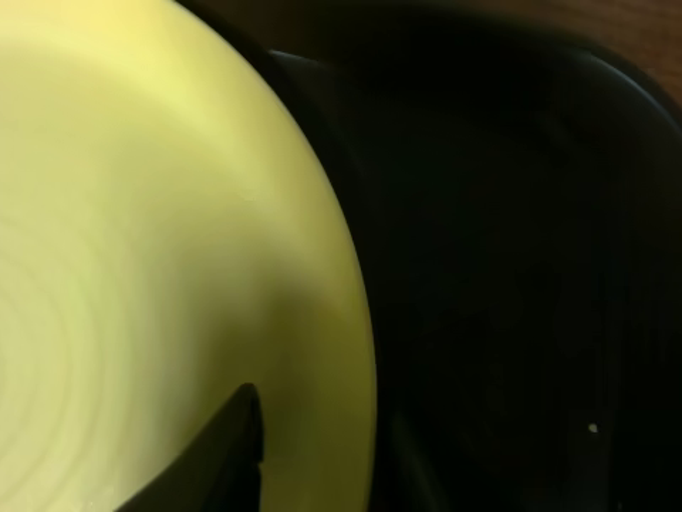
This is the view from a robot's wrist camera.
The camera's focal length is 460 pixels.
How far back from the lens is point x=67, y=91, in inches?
approx. 4.0 in
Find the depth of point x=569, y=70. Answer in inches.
approx. 4.5 in
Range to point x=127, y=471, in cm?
approx. 9.4 cm
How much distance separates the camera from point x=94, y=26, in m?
approx. 0.101 m
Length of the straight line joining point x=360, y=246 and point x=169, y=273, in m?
approx. 0.044 m
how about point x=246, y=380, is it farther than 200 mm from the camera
no
